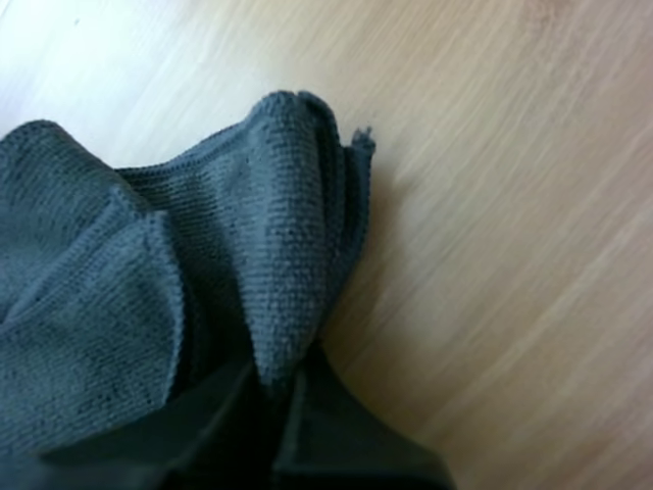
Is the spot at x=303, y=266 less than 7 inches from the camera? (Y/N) Y.
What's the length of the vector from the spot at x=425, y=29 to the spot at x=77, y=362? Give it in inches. 6.1 inches.
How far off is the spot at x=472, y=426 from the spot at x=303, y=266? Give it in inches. 2.3 inches.
